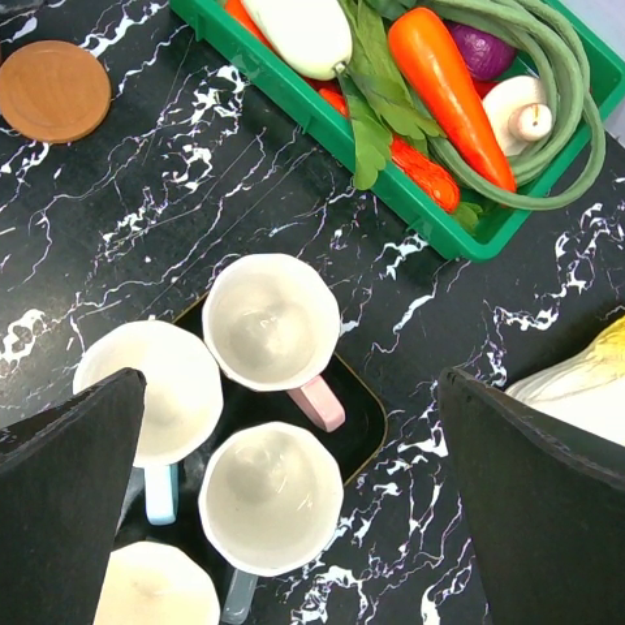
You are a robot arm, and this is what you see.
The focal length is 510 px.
> Quick one: in the image, is the cup down or up from the black tray at pixel (x=354, y=443)?
[1] up
[2] down
[1] up
> If the gripper heads right from where it is now, is it moving toward the black tray at pixel (x=354, y=443)?
[1] No
[2] Yes
[2] Yes
> In the camera image, which side of the hand is the cup on: right or left?
[1] left
[2] right
[1] left
